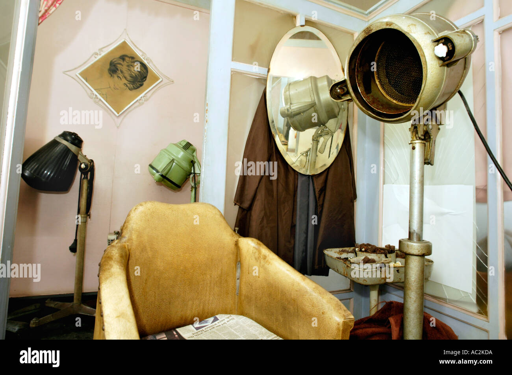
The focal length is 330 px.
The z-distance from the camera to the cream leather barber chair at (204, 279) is 965mm.
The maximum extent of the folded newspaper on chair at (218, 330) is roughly 368mm.
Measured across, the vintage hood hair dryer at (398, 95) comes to 323mm.
